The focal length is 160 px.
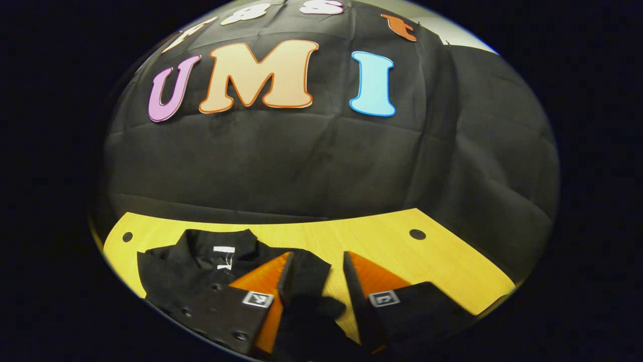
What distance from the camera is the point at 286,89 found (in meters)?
0.349

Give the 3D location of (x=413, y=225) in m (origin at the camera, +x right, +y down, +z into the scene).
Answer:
(0.293, 0.155, 0.425)

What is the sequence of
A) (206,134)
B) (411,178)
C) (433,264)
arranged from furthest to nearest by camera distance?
(411,178) > (206,134) > (433,264)

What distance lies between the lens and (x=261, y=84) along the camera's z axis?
1.103 ft

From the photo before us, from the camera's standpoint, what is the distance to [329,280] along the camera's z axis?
24.2 cm

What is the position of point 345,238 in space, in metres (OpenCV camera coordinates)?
(0.060, 0.152, 0.358)

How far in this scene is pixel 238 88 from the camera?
326 mm

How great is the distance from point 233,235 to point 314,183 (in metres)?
0.260

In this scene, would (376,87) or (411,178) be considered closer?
(376,87)

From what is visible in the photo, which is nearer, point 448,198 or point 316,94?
point 316,94

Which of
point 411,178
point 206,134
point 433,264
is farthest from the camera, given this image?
point 411,178

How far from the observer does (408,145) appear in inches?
16.32

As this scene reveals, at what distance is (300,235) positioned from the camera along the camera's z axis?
1.148 ft

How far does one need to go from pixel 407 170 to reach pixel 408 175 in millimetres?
19

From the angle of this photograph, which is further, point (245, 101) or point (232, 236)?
point (245, 101)

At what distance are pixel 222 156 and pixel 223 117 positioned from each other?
0.128 metres

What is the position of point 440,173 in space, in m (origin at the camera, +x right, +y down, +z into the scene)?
(0.431, -0.037, 0.456)

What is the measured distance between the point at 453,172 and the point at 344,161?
45.7 centimetres

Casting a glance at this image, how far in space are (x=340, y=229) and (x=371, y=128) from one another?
0.316 meters

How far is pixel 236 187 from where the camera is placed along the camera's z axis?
1.363 feet

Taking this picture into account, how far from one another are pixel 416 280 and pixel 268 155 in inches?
20.08

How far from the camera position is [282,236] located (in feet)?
1.114

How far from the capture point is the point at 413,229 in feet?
1.349
